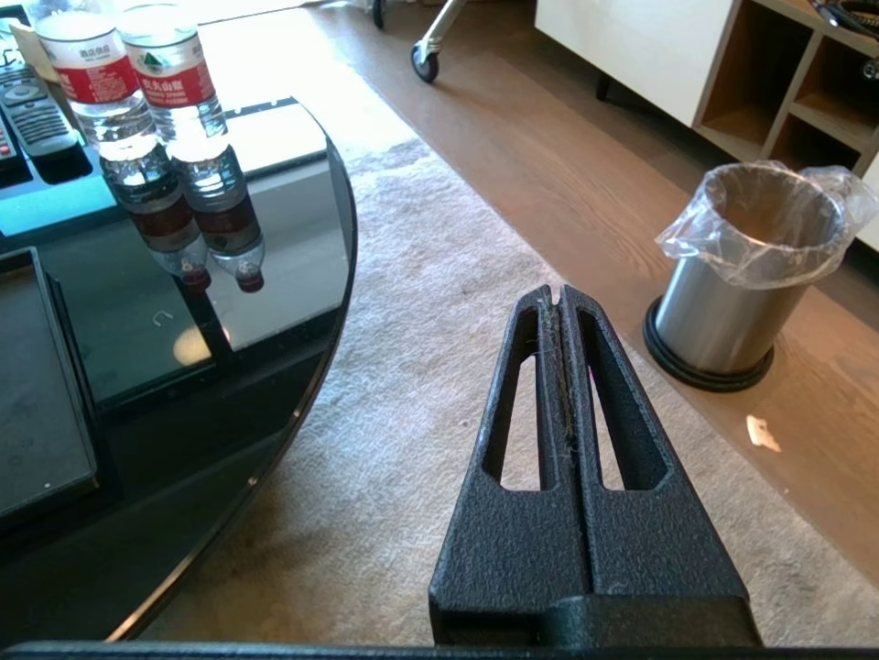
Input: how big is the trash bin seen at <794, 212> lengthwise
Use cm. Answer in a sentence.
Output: End to end, the trash bin seen at <794, 212> spans about 38.1 cm.
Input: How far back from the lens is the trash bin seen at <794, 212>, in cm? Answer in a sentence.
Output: From where the picture was taken, the trash bin seen at <794, 212> is about 90.6 cm away.
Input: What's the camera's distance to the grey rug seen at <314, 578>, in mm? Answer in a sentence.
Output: The estimated depth of the grey rug seen at <314, 578> from the camera is 771 mm.
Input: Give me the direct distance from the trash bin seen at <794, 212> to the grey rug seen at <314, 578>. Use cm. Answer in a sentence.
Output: The vector from the trash bin seen at <794, 212> to the grey rug seen at <314, 578> has a length of 86.3 cm.
